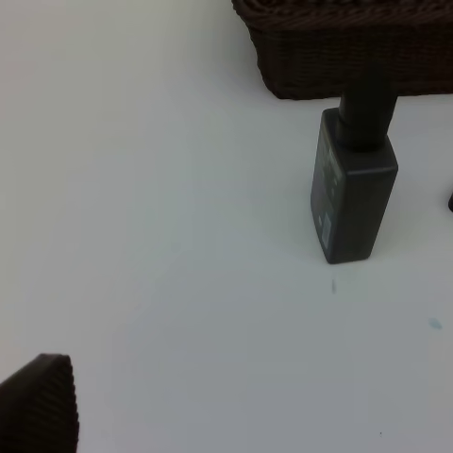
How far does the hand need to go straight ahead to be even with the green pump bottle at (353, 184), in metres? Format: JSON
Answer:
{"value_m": 0.222}
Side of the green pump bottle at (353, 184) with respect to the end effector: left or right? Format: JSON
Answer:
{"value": "right"}
